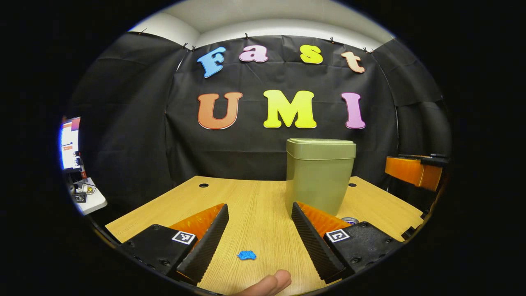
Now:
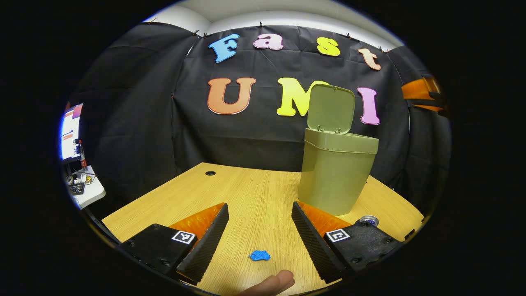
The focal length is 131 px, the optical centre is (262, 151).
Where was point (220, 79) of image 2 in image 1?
[209, 95]
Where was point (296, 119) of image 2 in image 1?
[282, 130]
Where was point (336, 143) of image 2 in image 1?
[311, 152]
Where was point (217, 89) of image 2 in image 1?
[206, 105]
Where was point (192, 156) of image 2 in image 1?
[186, 170]
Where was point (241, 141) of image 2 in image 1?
[231, 154]
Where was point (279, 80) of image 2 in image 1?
[265, 93]
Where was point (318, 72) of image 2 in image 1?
[302, 81]
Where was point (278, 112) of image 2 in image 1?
[265, 124]
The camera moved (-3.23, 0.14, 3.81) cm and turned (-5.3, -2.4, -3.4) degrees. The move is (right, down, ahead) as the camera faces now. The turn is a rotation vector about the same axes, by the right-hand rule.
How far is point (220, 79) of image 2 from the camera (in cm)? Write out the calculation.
In image 1: (209, 95)
Lens distortion: too large to triangulate
Estimated depth ≈ 69.7 cm
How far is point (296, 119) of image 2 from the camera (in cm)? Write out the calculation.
In image 1: (282, 130)
Lens distortion: too large to triangulate
Estimated depth ≈ 72.9 cm
